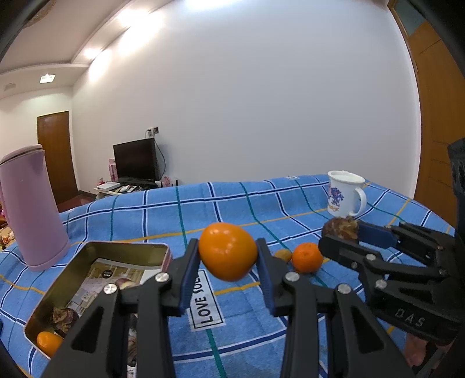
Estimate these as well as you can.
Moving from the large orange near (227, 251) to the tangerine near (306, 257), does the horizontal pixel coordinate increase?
yes
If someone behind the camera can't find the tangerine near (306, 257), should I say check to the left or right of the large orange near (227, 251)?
right
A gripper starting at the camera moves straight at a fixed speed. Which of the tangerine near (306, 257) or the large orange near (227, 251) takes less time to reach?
the large orange
